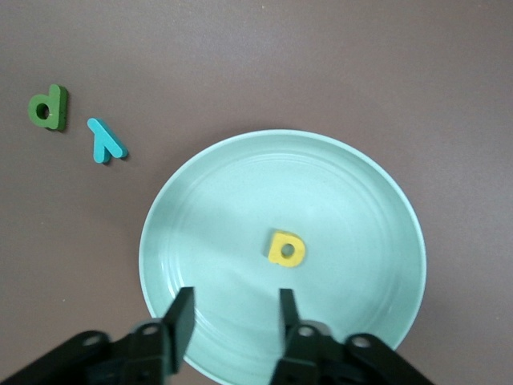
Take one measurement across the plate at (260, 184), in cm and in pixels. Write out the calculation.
Actual size ~ 19.7 cm
Edges: (142, 290), (415, 213)
Size in the image = sqrt((415 - 142)**2 + (290 - 213)**2) = 284 px
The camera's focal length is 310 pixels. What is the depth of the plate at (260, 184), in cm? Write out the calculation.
Distance = focal length * actual size / size in the image = 310 * 19.7 / 284 = 21.5 cm
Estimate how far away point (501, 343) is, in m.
0.236
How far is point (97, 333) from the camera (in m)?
0.113
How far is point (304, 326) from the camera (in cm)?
11.7
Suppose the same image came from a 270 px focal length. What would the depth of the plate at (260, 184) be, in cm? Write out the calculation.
Distance = focal length * actual size / size in the image = 270 * 19.7 / 284 = 18.7 cm
